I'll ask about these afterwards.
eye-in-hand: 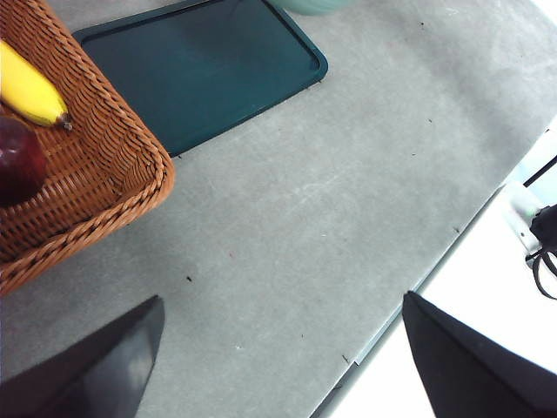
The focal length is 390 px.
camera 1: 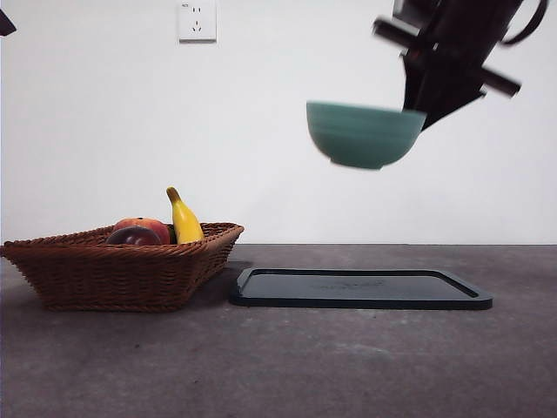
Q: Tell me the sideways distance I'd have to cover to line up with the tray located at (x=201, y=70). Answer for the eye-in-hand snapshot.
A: That's 3.7 inches left.
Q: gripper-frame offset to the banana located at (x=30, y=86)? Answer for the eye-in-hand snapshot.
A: You'd move 7.9 inches left, 2.1 inches up and 8.6 inches forward.
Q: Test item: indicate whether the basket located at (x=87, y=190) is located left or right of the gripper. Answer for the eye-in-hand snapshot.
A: I'm going with left.
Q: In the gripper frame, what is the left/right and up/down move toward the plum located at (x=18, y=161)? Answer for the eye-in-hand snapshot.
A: Roughly 7.3 inches left and 0.3 inches up.
